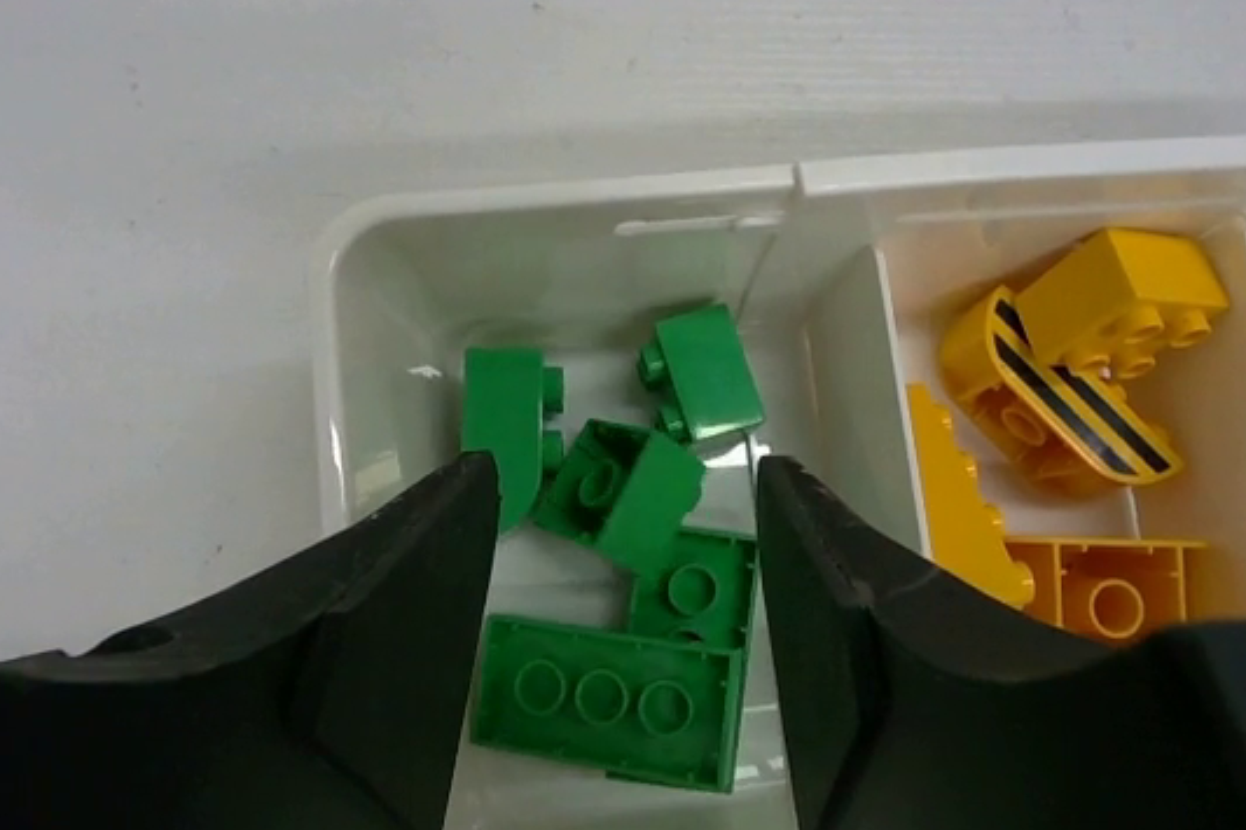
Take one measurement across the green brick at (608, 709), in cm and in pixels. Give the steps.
True size ≈ 3.1 cm
Endpoints: (599, 766), (620, 635)
Apparent size = √((620 - 599)² + (766 - 635)²) = 133 px
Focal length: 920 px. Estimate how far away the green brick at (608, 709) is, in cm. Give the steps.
Depth = focal length · true size / apparent size = 920 · 3.1 / 133 = 21.4 cm
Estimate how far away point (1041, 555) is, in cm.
20.8
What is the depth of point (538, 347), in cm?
24.1
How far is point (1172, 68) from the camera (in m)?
0.29
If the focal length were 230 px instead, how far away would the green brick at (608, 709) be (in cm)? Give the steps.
Depth = focal length · true size / apparent size = 230 · 3.1 / 133 = 5.4 cm
